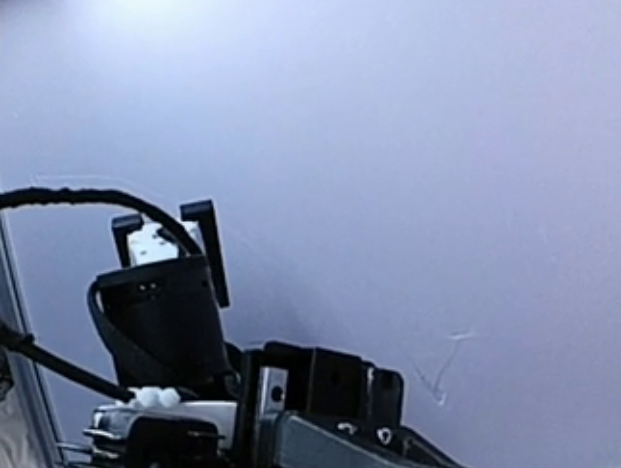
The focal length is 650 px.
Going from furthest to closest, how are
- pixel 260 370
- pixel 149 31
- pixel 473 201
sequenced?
1. pixel 473 201
2. pixel 149 31
3. pixel 260 370

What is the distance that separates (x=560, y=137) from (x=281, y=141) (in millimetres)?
342

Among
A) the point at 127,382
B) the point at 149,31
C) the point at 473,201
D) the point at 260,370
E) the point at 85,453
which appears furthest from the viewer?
the point at 473,201

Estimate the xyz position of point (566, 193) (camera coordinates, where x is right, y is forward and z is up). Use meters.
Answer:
(0.319, 0.777, 0.056)

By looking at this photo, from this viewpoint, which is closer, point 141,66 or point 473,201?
point 141,66

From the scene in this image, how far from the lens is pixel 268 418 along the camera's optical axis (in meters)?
0.226

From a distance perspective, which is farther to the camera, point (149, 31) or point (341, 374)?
point (149, 31)

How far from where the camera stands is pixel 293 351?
0.249 meters

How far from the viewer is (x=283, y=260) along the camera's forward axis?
76.4 cm

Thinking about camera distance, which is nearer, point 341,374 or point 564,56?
point 341,374

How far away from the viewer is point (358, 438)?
214mm

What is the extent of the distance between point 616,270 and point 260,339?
0.468 m

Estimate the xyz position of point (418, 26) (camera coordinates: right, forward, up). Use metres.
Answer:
(0.126, 0.738, 0.245)

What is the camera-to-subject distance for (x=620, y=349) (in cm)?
80.6

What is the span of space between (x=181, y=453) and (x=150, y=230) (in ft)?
1.143

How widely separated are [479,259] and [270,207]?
0.855 ft

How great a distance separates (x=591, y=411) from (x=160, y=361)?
0.716 m

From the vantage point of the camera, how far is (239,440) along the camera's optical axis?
0.766 feet

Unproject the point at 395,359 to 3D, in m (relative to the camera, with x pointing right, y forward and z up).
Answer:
(0.104, 0.788, -0.152)

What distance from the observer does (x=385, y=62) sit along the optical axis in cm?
74.2

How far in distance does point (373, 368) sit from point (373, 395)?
0.036 feet

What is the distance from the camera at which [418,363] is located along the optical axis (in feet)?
2.595

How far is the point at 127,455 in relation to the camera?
0.533 feet
